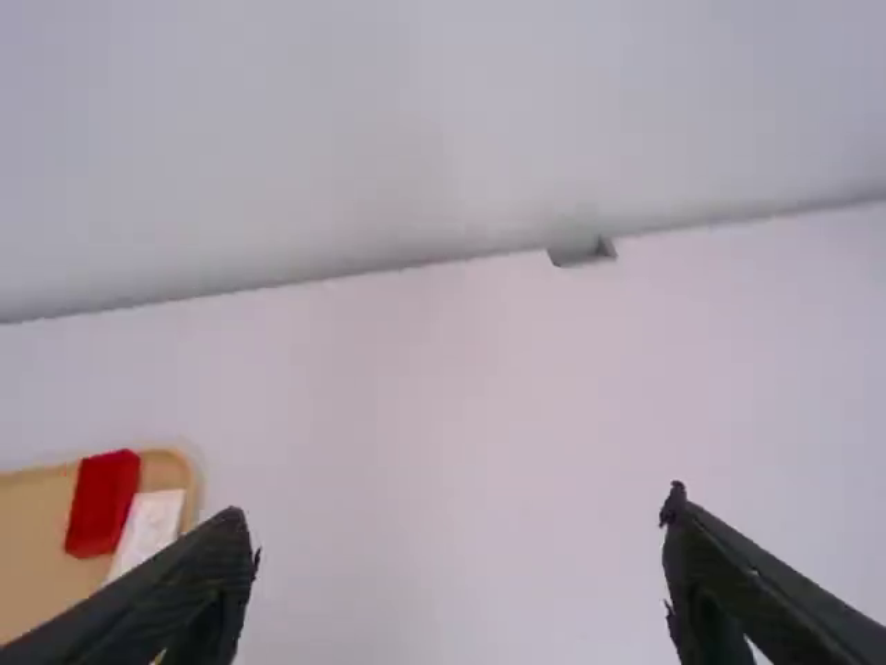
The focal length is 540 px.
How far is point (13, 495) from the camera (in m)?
0.376
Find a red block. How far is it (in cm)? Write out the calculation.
Location: (104, 503)
Edge pixels: (94, 558), (113, 451)
Size in the image = √((113 - 94)² + (558 - 451)²) = 109 px
Actual size ≈ 6.8 cm
Distance = focal length · actual size / size in the image = 540 · 6.8 / 109 = 33.7 cm
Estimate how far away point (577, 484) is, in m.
0.381
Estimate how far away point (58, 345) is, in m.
0.473
